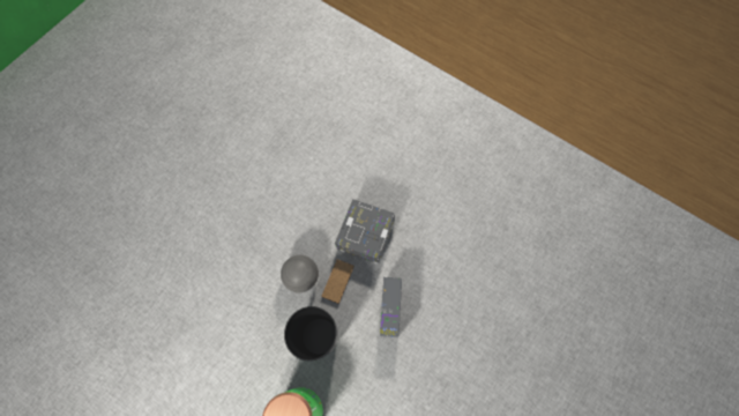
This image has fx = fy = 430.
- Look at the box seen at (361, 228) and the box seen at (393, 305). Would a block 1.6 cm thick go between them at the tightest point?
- yes
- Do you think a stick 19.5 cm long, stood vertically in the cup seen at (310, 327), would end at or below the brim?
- no
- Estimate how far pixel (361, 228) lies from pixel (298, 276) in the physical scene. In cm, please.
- around 14.0 cm
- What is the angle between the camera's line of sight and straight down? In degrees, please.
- around 20 deg
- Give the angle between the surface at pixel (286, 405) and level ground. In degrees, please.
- around 0 deg
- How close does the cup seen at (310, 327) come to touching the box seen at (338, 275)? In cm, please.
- around 3.1 cm
